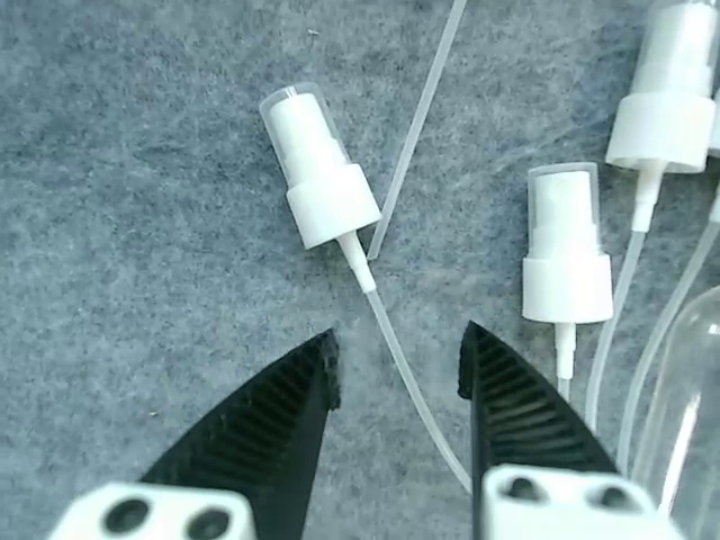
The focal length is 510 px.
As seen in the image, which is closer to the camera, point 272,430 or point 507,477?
point 507,477

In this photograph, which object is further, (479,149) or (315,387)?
(479,149)

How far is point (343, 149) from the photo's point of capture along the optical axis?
13.8 cm

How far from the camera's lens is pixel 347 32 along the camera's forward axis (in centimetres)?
14.1

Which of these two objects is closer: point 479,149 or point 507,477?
point 507,477

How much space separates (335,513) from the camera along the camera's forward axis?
166mm

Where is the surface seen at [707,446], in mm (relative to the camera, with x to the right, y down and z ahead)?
(106, 54, 155)

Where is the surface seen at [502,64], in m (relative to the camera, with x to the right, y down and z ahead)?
(0.040, -0.056, 0.141)

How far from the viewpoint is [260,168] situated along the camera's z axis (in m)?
0.148

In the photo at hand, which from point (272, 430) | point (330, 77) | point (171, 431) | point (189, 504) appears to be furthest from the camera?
point (171, 431)

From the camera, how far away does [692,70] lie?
123 millimetres

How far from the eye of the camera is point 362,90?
143mm

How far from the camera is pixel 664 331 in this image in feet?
0.491

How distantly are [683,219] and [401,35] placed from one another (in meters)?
0.095

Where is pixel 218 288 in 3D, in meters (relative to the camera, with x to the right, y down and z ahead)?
(-0.042, 0.006, 0.155)

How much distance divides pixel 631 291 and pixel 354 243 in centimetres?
8.2

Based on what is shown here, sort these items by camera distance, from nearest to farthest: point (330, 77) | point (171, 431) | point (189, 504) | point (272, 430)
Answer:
point (189, 504) → point (272, 430) → point (330, 77) → point (171, 431)

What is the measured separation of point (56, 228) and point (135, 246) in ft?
0.080

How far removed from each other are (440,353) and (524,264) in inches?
1.47

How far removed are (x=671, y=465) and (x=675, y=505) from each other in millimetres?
14

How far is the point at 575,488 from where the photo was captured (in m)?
0.075

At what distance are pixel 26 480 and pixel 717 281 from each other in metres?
0.226

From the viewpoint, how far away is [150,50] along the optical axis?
0.473 ft
